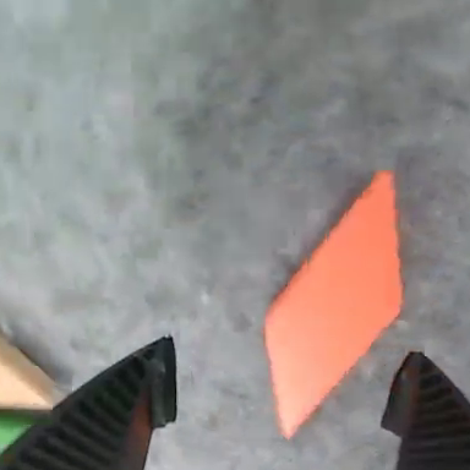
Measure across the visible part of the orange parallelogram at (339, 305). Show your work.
Physical size ~ 2.8 cm
Endpoints: (296, 270), (377, 336)
Size in the image = sqrt((377 - 296)**2 + (336 - 270)**2) = 104 px
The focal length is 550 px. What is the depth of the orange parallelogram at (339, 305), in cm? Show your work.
Distance = focal length * physical size / size in the image = 550 * 2.8 / 104 = 14.8 cm
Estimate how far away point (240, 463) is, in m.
0.169
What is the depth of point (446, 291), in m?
0.145
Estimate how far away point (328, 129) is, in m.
0.138
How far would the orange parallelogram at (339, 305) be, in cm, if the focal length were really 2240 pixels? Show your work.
Distance = focal length * physical size / size in the image = 2240 * 2.8 / 104 = 60.3 cm
